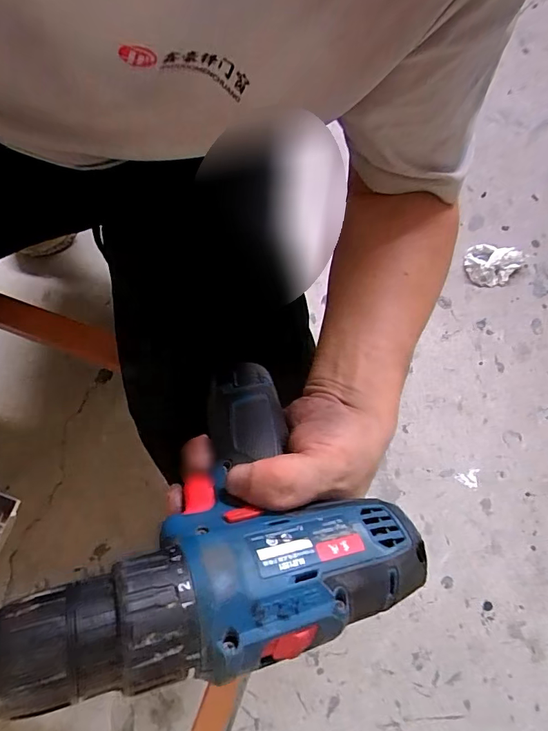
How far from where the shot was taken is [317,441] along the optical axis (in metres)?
0.23

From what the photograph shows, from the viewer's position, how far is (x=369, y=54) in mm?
234

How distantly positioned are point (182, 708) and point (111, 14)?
0.73m

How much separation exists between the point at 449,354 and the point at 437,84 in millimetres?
544

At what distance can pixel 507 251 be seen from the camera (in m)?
0.80

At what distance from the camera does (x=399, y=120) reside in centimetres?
27.8

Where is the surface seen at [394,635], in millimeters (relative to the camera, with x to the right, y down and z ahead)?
(167, 376, 600)

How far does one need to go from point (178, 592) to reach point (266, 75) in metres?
0.29

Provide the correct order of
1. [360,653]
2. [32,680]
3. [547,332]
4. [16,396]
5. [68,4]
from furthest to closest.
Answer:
[547,332] > [16,396] > [360,653] > [68,4] > [32,680]

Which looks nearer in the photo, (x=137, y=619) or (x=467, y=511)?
(x=137, y=619)

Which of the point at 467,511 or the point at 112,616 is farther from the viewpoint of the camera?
the point at 467,511

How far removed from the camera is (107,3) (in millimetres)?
228

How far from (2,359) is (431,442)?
2.348 feet

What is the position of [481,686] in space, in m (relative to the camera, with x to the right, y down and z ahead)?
(0.280, 0.434, 0.583)

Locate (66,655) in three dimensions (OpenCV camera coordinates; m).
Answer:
(-0.068, 0.095, 0.141)

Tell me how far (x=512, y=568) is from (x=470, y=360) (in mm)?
324

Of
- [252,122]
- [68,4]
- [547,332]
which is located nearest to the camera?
[68,4]

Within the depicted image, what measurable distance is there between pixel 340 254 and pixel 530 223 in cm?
69.0

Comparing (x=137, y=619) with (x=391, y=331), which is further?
(x=391, y=331)

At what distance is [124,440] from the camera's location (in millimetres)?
689

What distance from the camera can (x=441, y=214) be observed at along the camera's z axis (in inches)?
13.29

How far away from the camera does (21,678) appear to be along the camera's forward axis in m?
0.14

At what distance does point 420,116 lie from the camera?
277 mm
